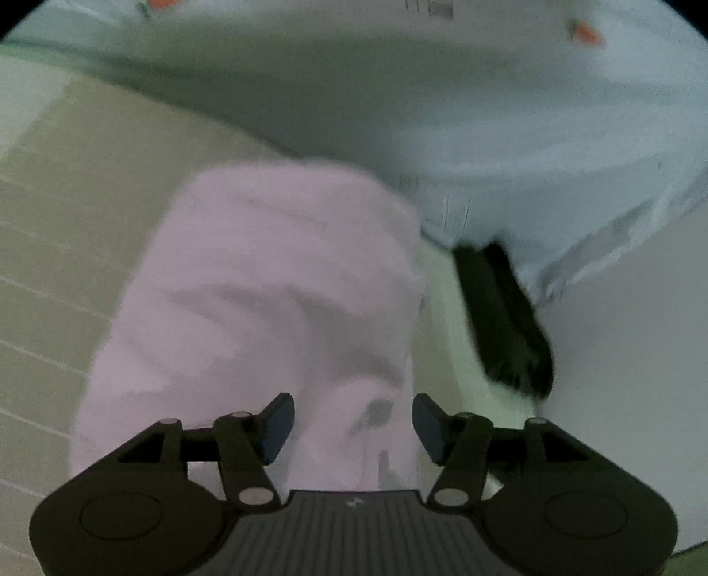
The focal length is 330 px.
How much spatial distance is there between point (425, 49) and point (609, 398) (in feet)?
2.20

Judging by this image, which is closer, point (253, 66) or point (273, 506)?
point (273, 506)

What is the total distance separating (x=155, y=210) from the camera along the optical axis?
0.730ft

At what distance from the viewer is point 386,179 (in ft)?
1.48

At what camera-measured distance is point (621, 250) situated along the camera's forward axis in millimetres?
525

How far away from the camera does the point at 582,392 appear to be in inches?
21.91

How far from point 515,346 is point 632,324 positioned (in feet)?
1.17

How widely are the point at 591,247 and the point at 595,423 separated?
0.37 metres

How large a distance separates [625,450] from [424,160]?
24.88 inches

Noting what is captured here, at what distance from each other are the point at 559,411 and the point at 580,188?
41.7 centimetres

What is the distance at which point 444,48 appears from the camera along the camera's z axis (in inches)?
10.82

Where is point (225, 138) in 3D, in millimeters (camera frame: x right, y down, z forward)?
(-145, -208, 314)

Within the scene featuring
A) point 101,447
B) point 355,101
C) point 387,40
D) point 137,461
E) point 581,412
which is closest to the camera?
point 137,461

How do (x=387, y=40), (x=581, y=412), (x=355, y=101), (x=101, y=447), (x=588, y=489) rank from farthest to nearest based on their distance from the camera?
(x=581, y=412)
(x=355, y=101)
(x=387, y=40)
(x=101, y=447)
(x=588, y=489)

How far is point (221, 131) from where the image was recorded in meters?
0.32

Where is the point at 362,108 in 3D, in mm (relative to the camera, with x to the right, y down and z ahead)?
(11, -262, 348)

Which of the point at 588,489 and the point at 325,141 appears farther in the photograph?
the point at 325,141

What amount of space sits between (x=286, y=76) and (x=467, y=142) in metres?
0.26

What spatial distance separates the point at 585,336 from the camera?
0.59m

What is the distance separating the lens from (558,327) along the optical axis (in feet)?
2.12

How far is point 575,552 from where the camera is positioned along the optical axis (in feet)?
0.12

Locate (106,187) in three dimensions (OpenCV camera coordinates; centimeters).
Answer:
(-20.0, -11.0, 19.8)

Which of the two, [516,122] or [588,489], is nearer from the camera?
[588,489]
